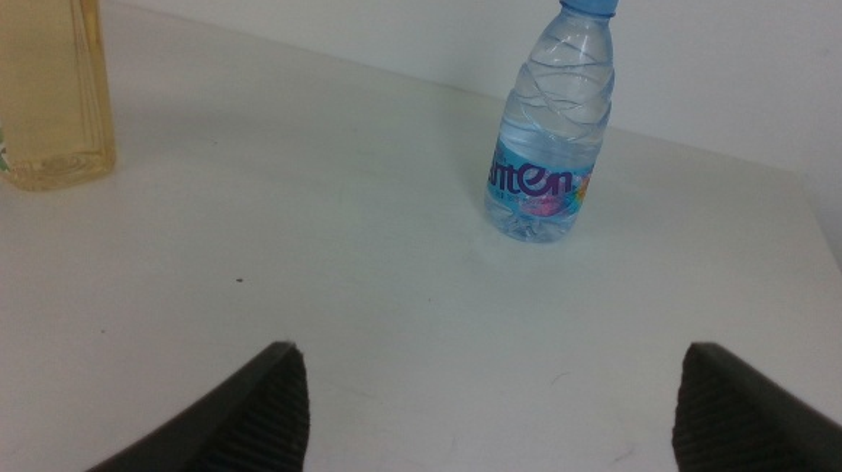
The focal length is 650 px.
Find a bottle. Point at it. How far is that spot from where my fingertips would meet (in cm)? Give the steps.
Where the fingertips would meet: pixel (498, 384), depth ≈ 11.9 cm
Bottle: pixel (557, 109), depth ≈ 37.9 cm
Ahead = object depth - fingertip depth = 37.9 - 11.9 = 26.0 cm
Right of the fingertips ≈ 4.8 cm
Down from the fingertips ≈ -9.0 cm
Distance = √(ahead² + right² + down²) = √(26.0² + 4.8² + (-9.0)²) = 27.9 cm
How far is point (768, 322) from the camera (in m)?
0.408
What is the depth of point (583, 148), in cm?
39.5
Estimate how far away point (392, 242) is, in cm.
40.5
